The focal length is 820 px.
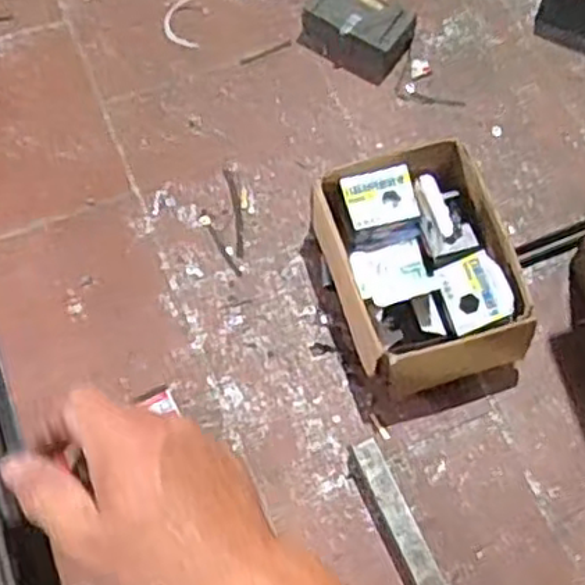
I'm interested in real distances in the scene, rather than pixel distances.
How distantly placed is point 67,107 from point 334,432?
773 millimetres

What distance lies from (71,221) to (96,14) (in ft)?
1.456

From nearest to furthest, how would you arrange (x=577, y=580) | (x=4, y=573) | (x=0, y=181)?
(x=4, y=573) → (x=577, y=580) → (x=0, y=181)

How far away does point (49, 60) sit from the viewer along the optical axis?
1608mm

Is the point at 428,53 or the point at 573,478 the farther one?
the point at 428,53

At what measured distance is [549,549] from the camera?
1.230 metres

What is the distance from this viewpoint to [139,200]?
4.862 feet

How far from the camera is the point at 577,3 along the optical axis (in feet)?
4.981

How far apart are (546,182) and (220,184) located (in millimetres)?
582

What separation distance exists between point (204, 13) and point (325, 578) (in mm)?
1450

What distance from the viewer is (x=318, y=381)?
134.8cm

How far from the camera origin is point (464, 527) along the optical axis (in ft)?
4.102

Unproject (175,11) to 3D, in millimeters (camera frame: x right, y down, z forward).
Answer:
(-220, -541, 1650)

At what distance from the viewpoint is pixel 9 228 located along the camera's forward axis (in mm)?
1521

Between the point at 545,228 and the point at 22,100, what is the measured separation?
3.182 feet

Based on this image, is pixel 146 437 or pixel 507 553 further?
pixel 507 553

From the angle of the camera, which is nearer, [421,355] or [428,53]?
[421,355]

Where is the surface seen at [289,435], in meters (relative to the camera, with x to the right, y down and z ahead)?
(-0.003, 0.228, 1.310)

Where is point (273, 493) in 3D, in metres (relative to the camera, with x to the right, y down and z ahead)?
(-0.029, 0.315, 1.285)

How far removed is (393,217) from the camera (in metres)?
1.339

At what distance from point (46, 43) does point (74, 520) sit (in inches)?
55.90

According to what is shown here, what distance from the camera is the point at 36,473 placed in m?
0.395

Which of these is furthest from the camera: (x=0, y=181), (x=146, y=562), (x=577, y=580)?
(x=0, y=181)
